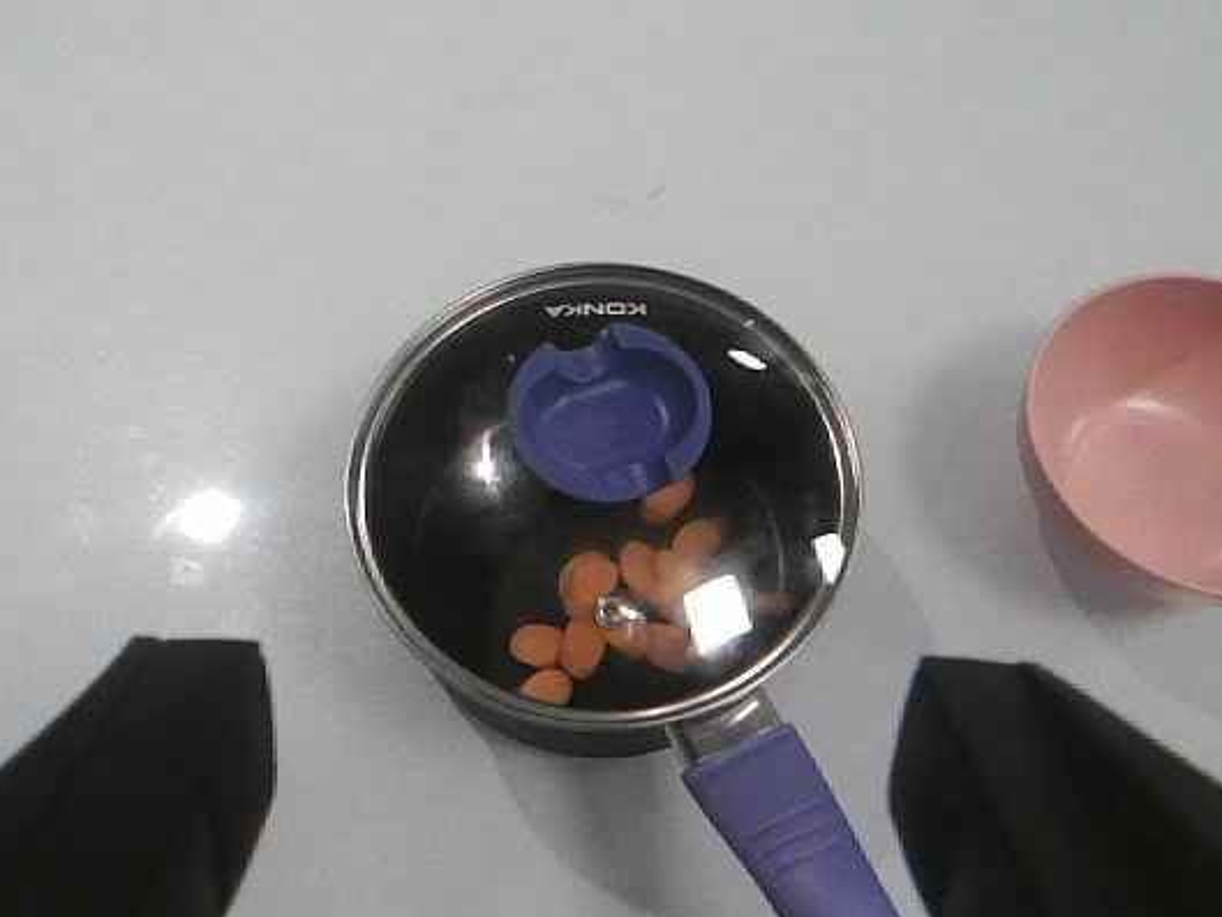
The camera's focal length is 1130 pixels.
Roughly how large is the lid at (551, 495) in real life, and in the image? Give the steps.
True size ≈ 16.9 cm
Opposite edges: (349, 495), (858, 495)
Size in pixels = 858 - 349 = 509 px
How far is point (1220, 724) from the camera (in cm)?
43.0
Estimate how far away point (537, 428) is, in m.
0.333
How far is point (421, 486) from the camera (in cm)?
38.1
